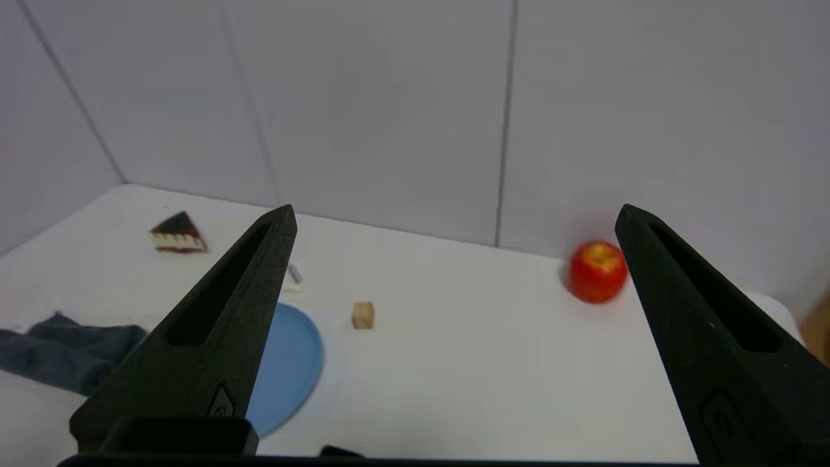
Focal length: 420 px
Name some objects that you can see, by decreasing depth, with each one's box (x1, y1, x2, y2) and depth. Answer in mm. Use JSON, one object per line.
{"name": "cake slice", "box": [150, 211, 207, 253], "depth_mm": 682}
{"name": "red apple", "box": [569, 241, 628, 304], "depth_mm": 550}
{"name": "small wooden cube", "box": [351, 302, 375, 329], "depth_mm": 548}
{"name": "blue plate", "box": [246, 303, 324, 437], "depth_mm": 517}
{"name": "dark gray cloth", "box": [0, 312, 146, 396], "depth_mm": 500}
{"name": "black plastic object", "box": [70, 206, 297, 452], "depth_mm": 69}
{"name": "black plastic object", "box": [615, 205, 830, 464], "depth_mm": 67}

